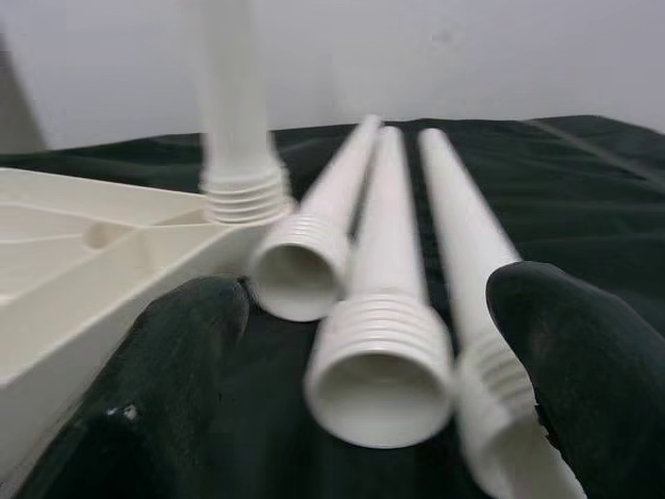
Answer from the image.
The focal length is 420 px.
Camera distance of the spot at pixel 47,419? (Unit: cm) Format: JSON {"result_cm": 14.0}
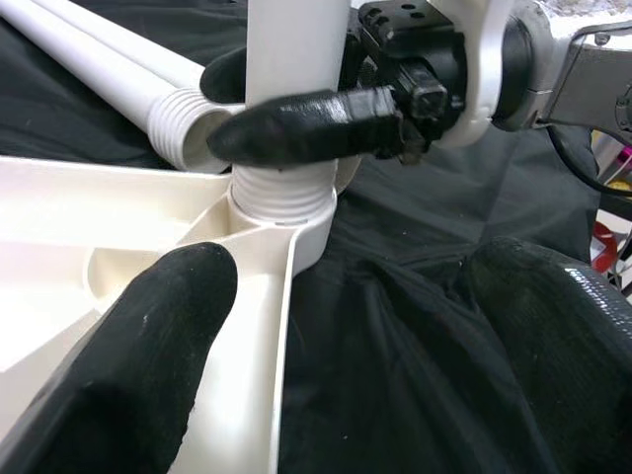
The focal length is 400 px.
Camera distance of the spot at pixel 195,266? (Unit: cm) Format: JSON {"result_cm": 7.9}
